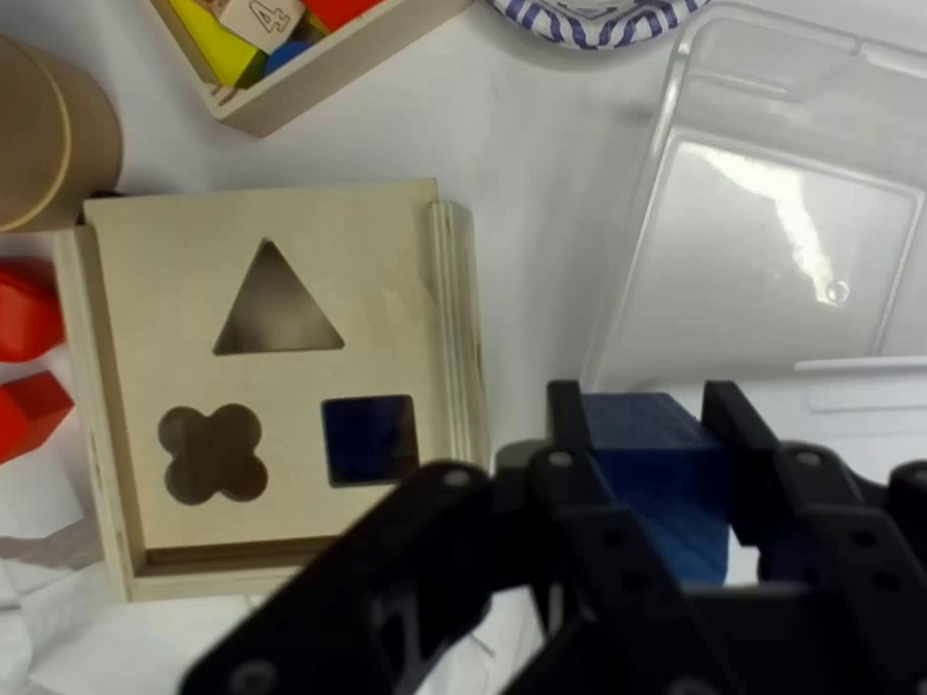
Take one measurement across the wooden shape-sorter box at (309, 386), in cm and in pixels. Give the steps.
Real size ≈ 14.5 cm
Edges: (77, 405), (482, 373)
Size in pixels = √((482 - 77)² + (405 - 373)²) = 406 px
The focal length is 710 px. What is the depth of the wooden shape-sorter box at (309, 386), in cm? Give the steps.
Distance from the camera = focal length · real size / size in pixels = 710 · 14.5 / 406 = 25.4 cm
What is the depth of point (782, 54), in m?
0.280
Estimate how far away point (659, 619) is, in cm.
8.0
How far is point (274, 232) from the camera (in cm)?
25.5
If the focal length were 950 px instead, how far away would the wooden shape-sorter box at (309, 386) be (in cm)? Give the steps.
Distance from the camera = focal length · real size / size in pixels = 950 · 14.5 / 406 = 33.9 cm
